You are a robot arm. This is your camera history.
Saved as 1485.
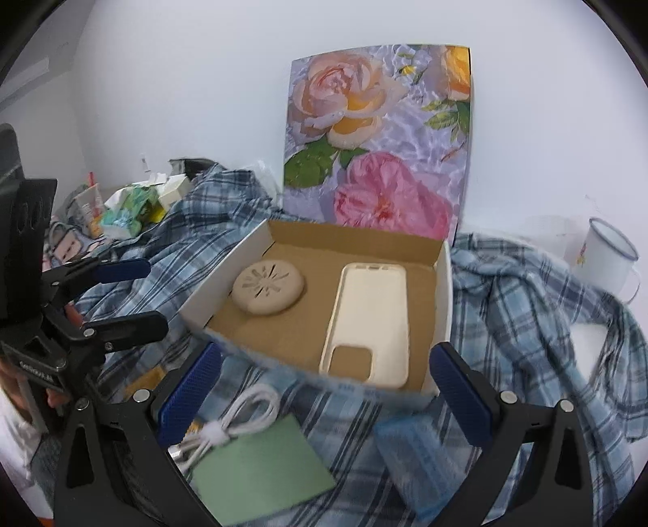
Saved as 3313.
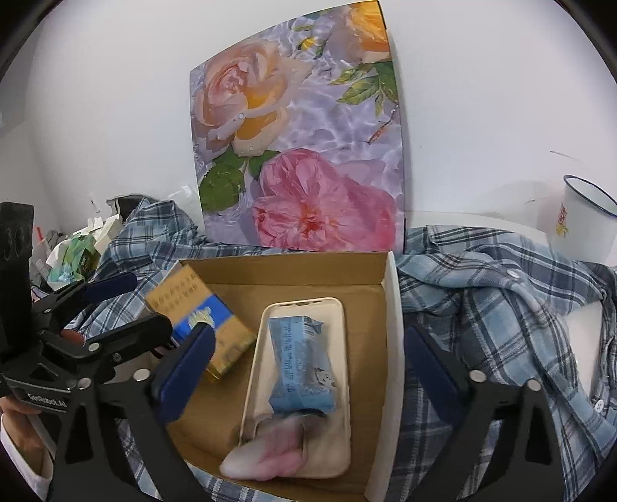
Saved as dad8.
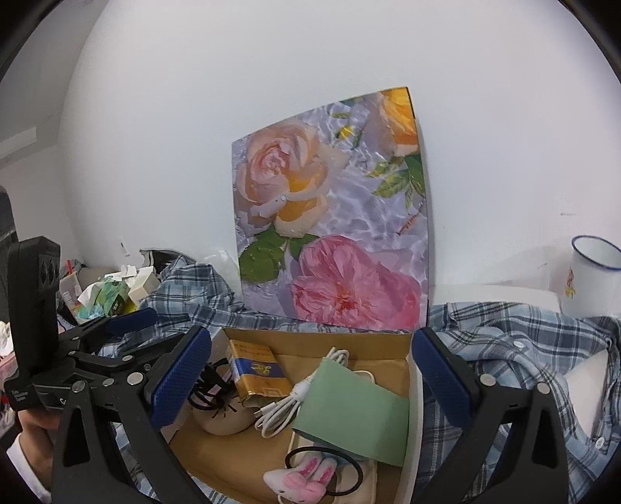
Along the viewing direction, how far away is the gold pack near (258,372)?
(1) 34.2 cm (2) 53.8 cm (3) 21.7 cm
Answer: 3
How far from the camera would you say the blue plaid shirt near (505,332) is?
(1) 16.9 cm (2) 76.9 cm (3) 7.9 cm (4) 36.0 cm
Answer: 1
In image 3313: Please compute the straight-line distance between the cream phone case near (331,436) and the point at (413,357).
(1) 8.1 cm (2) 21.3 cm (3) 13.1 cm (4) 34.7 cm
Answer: 1
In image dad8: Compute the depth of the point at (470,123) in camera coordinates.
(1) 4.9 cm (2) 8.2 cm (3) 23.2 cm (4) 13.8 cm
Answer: 3
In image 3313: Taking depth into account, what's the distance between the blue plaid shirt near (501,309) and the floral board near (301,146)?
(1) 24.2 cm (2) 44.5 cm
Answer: 1
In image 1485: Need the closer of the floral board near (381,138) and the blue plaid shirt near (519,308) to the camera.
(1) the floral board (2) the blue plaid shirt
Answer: 2
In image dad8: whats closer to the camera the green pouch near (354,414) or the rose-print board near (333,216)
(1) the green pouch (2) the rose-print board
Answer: 1
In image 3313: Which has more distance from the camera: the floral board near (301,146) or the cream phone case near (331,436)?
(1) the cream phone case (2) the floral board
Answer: 2
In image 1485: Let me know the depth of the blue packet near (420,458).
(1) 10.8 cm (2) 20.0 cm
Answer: 1
